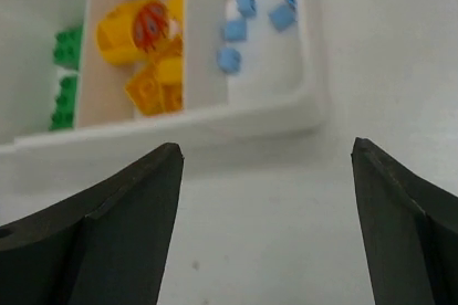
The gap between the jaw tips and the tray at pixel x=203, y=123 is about 0.107 metres.
